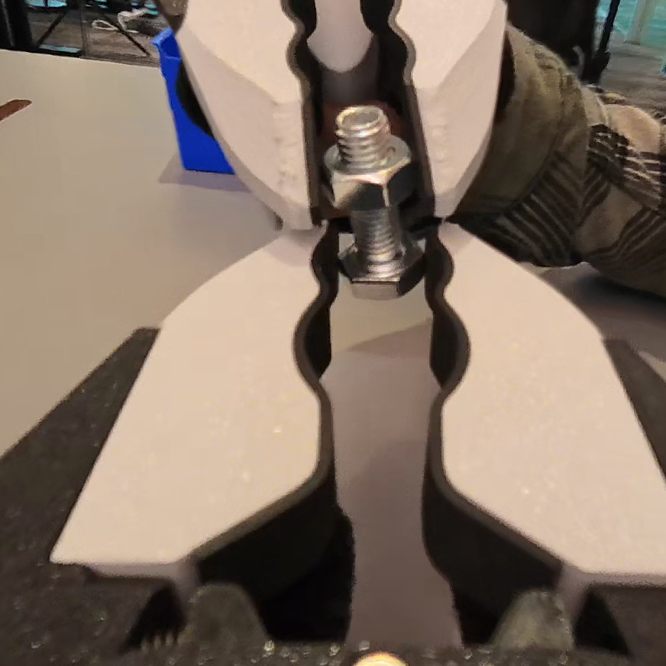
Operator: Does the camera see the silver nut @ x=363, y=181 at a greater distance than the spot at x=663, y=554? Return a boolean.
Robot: True
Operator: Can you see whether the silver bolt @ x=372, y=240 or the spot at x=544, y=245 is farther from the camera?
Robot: The spot at x=544, y=245 is farther.
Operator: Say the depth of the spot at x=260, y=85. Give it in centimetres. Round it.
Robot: It's about 11 cm away.
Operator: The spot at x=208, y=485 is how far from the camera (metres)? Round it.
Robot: It's 0.07 m away.
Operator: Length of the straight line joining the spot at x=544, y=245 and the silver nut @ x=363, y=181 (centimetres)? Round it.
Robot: Best guess: 25 cm.
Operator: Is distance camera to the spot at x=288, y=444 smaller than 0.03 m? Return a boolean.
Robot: False
